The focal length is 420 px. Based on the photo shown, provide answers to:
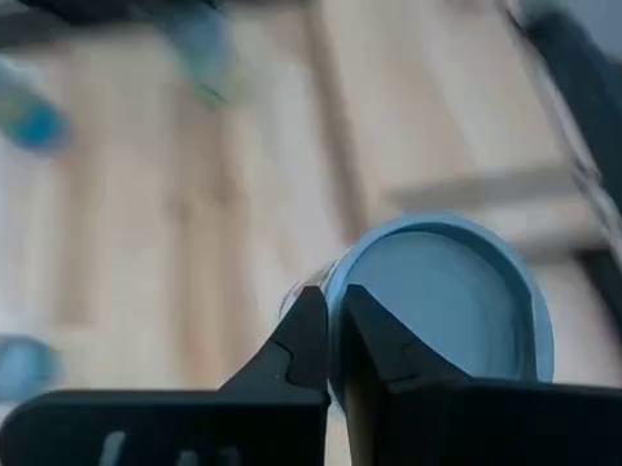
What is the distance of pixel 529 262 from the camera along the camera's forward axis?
382 millimetres

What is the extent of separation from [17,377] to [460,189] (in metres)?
0.462

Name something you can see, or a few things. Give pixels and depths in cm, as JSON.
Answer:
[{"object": "pale-blue-topped can", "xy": [442, 311], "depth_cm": 11.7}]

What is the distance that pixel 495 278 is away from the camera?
0.122 metres

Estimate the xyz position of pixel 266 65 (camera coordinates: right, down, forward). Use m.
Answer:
(-0.059, -0.219, 0.540)

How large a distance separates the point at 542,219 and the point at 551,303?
3.20 inches

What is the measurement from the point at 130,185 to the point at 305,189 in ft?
0.687

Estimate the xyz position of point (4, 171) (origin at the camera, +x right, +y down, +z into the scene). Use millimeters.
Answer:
(-391, -79, 503)

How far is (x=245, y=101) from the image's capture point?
0.519 meters

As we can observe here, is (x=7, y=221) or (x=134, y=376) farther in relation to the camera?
(x=7, y=221)

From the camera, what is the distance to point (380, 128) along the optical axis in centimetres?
43.9

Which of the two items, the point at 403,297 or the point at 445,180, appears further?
the point at 445,180

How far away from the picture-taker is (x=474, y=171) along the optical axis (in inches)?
16.24

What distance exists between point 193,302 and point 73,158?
0.256 metres

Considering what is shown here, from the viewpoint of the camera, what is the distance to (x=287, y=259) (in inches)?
17.15

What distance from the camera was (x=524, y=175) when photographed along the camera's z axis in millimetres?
407

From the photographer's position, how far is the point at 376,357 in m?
0.067

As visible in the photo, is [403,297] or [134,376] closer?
[403,297]
